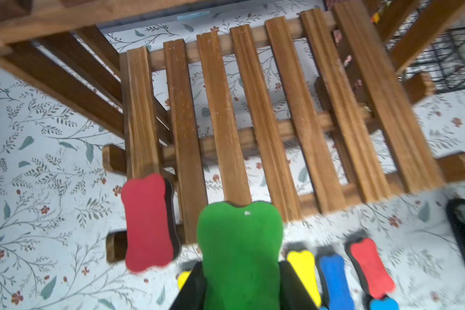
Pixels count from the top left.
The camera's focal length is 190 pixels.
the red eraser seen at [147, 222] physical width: 37 mm
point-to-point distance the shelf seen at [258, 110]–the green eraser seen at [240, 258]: 142 mm
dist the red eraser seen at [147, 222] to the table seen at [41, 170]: 354 mm
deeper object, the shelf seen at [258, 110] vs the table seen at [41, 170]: The table
